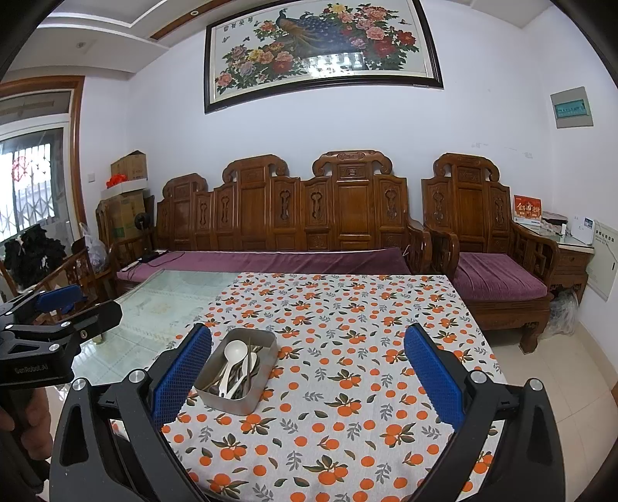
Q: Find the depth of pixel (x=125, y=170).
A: ~5.4 feet.
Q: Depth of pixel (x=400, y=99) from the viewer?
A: ~4.0 feet.
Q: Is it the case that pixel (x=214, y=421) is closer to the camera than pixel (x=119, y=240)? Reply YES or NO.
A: YES.
